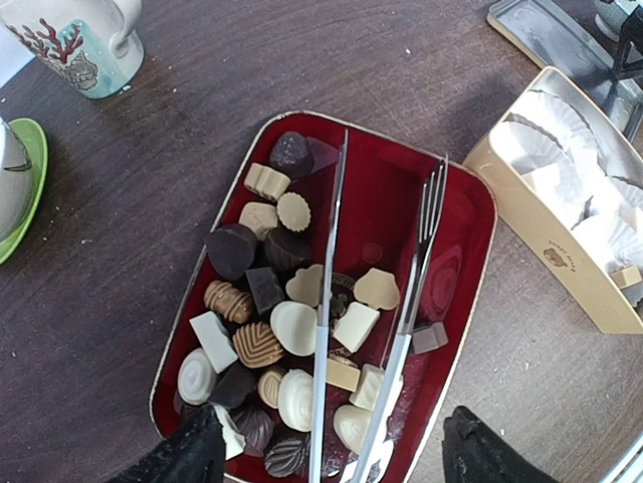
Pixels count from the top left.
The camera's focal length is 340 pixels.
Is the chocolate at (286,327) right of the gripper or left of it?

left

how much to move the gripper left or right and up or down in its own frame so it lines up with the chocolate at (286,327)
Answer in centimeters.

left: 2.6 / down: 2.6

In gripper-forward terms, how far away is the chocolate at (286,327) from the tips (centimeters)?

8.5

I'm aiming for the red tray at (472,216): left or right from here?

right

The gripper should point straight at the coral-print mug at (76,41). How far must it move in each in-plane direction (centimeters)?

left: 19.2 / up: 15.9

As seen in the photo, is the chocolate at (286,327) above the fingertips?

yes

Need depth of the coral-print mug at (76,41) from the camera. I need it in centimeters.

17.0

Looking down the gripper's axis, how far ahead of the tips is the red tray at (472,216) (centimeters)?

14.7

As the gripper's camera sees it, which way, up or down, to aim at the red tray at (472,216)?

up

